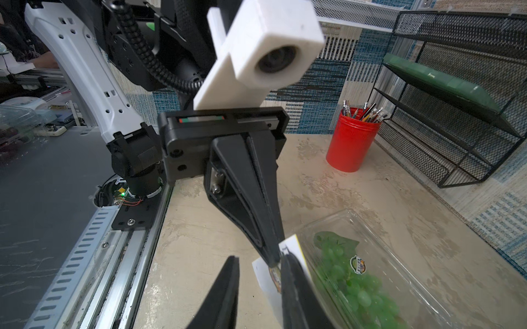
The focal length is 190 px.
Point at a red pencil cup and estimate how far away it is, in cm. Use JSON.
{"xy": [354, 135], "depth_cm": 51.0}
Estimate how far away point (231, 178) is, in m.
0.125
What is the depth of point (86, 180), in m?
0.444
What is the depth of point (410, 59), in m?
0.603
